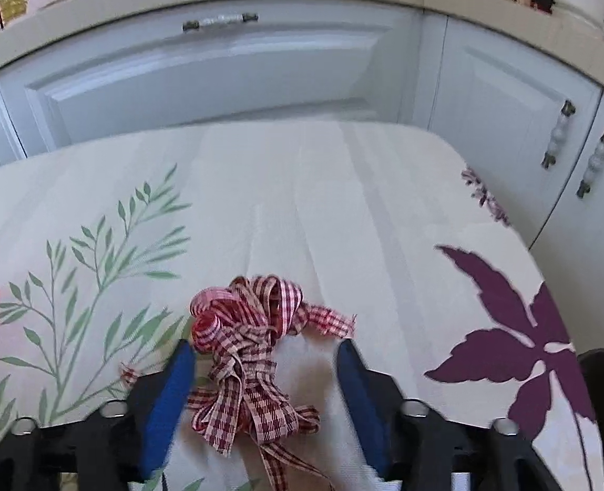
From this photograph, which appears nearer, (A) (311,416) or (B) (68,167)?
(A) (311,416)

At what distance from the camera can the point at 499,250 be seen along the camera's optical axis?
0.587 ft

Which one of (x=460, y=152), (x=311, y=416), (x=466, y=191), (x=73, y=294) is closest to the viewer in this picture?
(x=311, y=416)

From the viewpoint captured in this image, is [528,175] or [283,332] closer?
[283,332]

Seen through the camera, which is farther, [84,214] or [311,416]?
[84,214]

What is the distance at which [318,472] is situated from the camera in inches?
3.58

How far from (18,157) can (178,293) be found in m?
0.54

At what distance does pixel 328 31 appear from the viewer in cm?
49.3

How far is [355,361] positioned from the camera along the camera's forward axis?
102mm

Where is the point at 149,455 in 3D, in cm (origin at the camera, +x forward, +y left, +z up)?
(6.0, 3.6, -5.1)

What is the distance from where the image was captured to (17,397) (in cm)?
9.7

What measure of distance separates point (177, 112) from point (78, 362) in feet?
1.60

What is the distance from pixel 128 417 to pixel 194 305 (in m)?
0.06

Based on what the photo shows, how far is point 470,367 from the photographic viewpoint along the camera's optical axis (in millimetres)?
126

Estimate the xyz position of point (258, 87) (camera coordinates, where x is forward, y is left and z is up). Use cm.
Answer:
(52.5, 7.1, 28.3)

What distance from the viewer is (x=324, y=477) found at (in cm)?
8.9

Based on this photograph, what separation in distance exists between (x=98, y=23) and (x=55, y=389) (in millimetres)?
493

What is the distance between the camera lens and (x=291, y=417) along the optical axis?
0.10 m

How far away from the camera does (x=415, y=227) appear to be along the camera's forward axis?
0.19 meters

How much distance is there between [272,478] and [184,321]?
8.0cm

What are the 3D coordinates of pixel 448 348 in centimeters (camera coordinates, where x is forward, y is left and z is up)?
(13.3, -6.8, -4.6)

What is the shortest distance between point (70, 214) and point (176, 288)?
0.12 meters

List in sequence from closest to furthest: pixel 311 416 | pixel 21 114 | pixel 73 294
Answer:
pixel 311 416 → pixel 73 294 → pixel 21 114
